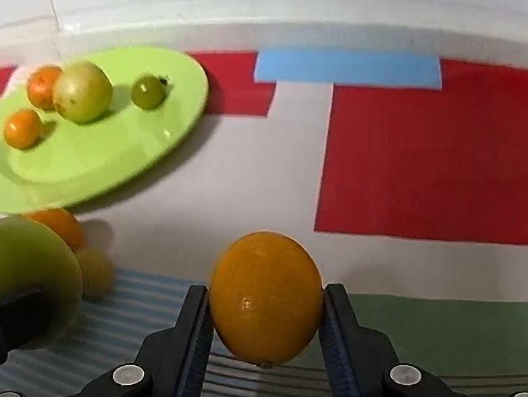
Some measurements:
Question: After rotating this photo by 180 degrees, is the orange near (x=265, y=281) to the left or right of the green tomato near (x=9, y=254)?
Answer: left

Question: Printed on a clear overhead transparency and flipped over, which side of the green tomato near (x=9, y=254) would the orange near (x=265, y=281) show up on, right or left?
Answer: left

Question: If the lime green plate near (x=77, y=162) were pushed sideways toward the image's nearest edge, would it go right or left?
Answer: left

